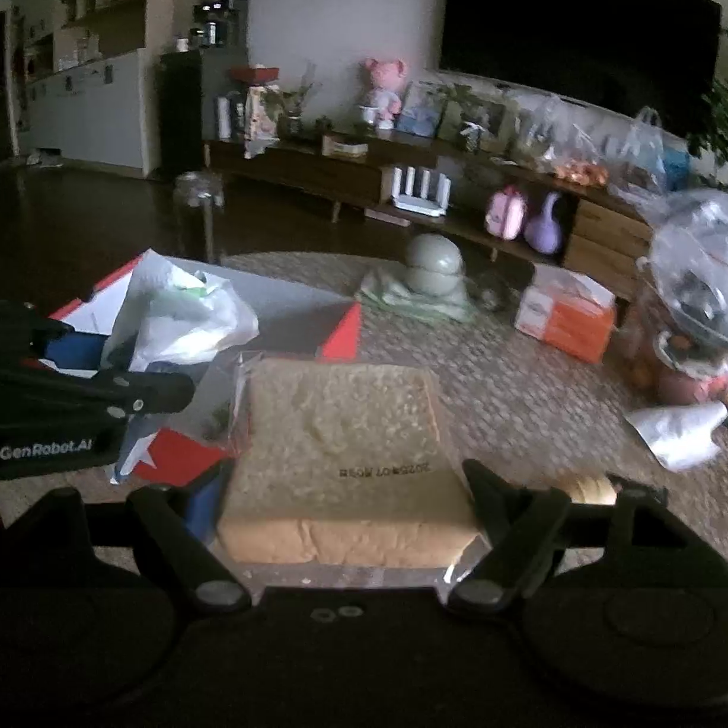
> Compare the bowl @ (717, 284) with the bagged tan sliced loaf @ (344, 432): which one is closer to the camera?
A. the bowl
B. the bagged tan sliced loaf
B
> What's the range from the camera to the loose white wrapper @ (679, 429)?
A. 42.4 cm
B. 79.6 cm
A
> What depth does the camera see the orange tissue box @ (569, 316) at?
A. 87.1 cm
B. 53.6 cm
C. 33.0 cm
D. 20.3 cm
B
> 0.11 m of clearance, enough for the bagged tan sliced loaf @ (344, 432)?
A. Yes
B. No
A
